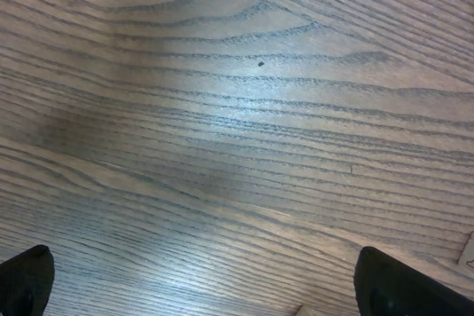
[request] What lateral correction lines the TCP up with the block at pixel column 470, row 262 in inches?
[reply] I'd say 8.2 in to the right.
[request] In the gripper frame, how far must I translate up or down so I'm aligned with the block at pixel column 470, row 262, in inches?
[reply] Move the gripper 3.7 in down.
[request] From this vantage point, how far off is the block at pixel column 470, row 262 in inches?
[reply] Depth: 8.6 in.
